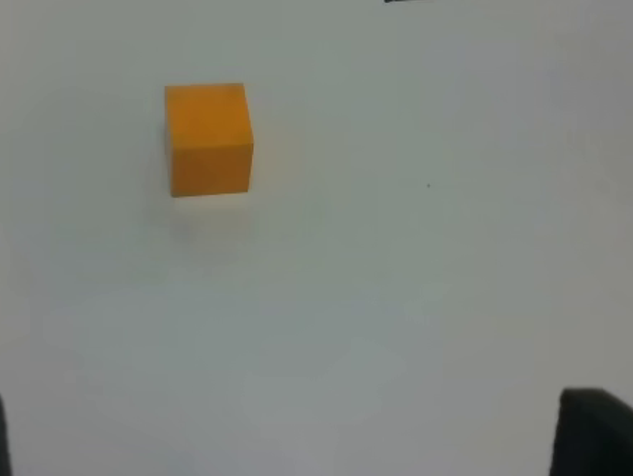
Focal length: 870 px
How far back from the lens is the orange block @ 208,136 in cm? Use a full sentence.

The distance between the lens and the orange block @ 208,136 is 40.5 cm.

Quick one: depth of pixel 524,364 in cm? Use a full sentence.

Along the camera's viewing axis, pixel 524,364 is 40.7 cm out.

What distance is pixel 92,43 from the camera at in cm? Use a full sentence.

Pixel 92,43 has a depth from the camera of 48.9 cm.

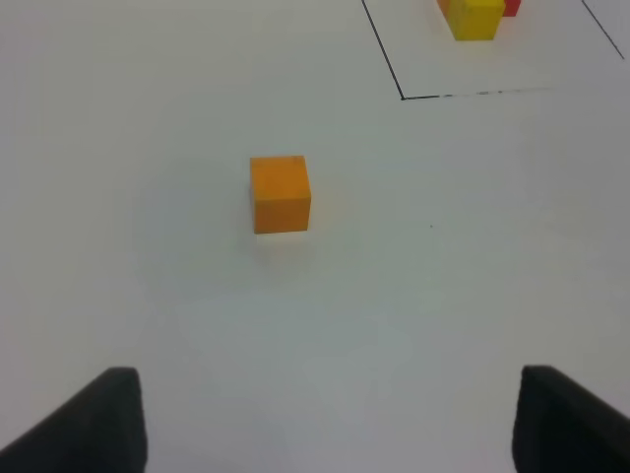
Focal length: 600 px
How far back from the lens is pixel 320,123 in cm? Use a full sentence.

The distance between the lens and pixel 320,123 is 51.4 cm.

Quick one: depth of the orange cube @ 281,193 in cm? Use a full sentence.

Along the camera's viewing axis, the orange cube @ 281,193 is 40.9 cm out.

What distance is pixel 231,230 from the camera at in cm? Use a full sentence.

Pixel 231,230 has a depth from the camera of 44.0 cm.

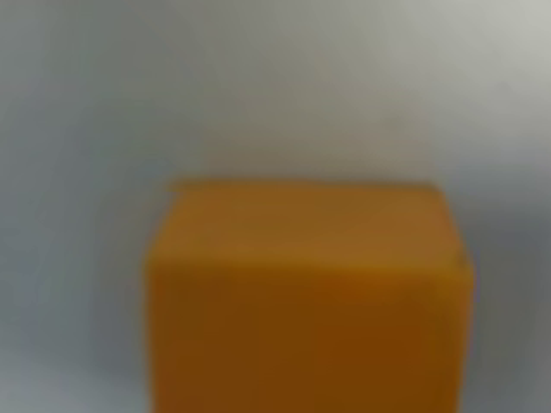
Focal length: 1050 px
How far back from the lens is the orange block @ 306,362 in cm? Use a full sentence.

The distance between the lens and the orange block @ 306,362 is 15.5 cm.

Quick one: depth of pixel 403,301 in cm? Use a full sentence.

Along the camera's viewing axis, pixel 403,301 is 15.0 cm out.

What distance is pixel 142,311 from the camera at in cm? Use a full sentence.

Pixel 142,311 has a depth from the camera of 19.0 cm.

